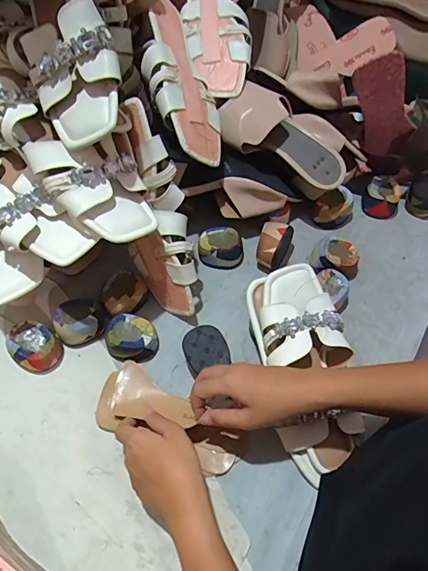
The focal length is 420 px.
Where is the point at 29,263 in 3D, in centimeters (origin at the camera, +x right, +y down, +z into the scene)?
(-20.4, -2.5, 46.2)

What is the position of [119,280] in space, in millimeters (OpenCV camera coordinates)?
(-121, -7, 533)

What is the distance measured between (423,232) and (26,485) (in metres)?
0.616

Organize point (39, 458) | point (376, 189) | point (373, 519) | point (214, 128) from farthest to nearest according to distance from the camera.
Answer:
point (376, 189)
point (214, 128)
point (39, 458)
point (373, 519)

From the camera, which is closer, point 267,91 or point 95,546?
point 95,546

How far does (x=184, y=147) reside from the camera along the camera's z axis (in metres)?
0.477

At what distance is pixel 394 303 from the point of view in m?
0.556

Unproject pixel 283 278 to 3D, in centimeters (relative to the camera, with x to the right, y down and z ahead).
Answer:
(8.4, -0.8, 50.0)

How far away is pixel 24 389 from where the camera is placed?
0.490 metres

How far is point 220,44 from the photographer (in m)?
0.542

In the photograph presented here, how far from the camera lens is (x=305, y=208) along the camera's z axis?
61.7 cm

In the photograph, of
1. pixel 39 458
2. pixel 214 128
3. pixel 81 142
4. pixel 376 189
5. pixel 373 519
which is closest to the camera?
pixel 373 519

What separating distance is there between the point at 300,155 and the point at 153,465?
0.415 m

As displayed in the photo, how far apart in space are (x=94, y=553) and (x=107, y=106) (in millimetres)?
435

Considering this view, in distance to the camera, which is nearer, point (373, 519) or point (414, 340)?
point (373, 519)

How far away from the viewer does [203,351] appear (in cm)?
49.1

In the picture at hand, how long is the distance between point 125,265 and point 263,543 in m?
0.365

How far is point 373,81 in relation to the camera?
19.57 inches

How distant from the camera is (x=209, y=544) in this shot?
1.081 ft

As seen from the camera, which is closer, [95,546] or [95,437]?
[95,546]

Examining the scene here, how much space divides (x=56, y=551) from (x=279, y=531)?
0.225m

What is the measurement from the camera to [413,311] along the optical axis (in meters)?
0.556

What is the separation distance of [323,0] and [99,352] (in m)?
0.639
